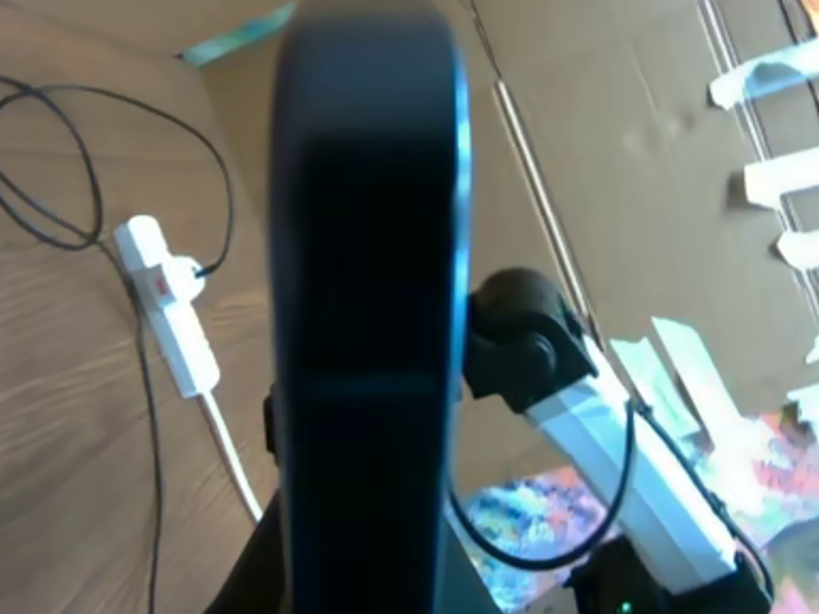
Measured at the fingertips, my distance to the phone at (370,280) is 0.06 m.
